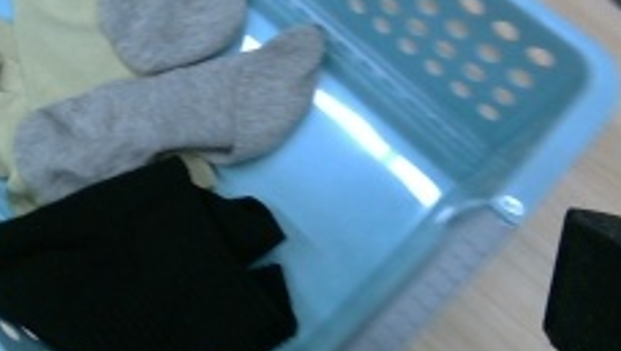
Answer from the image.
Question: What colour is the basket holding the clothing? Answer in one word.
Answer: Blue

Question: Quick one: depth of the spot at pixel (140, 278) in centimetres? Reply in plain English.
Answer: The scene depth at the spot at pixel (140, 278) is 21.7 centimeters.

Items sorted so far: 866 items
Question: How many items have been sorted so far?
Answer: 866 items

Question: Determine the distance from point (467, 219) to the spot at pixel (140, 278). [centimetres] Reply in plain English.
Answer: A straight line from point (467, 219) to the spot at pixel (140, 278) would be 11.7 centimeters long.

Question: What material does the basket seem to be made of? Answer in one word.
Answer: Plastic

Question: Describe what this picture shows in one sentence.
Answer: A blue basket with holes in its side sits on a pale wood-look surface, holding grey socks, a folded black cloth item and some pale yellow-green fabric.

